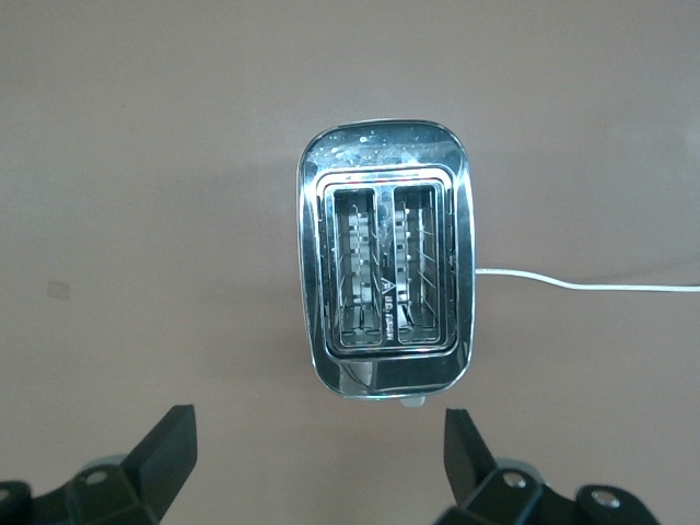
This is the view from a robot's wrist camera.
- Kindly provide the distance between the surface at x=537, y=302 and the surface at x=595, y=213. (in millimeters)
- Roughly 136 mm in a straight line.
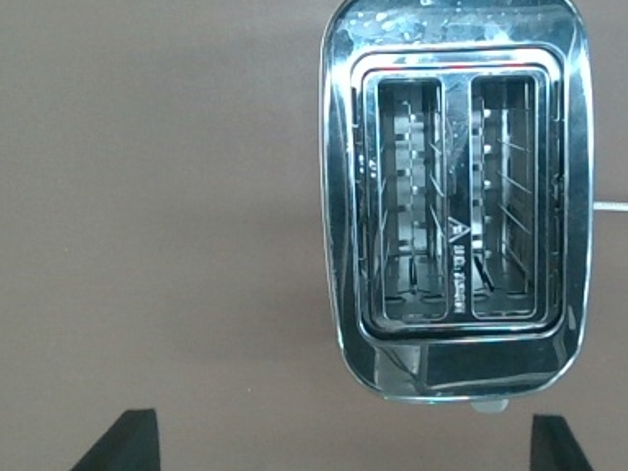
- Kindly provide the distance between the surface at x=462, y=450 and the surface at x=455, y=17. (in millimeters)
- Roughly 406 mm in a straight line.
